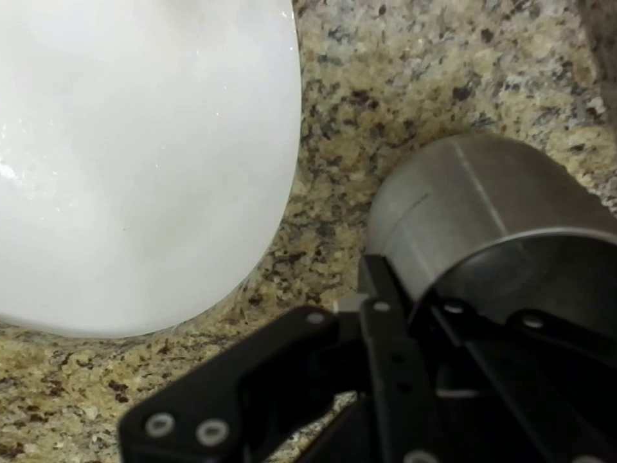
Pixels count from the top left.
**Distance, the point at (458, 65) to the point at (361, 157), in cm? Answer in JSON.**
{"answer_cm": 6.5}

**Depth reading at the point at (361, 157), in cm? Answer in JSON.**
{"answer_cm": 25.4}

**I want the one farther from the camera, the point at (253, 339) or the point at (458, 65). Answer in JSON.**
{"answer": "point at (458, 65)"}

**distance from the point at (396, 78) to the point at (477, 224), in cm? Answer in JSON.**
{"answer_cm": 12.4}

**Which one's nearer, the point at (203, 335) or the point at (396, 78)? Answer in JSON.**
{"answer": "point at (396, 78)"}

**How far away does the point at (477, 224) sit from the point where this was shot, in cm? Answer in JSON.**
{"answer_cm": 13.9}

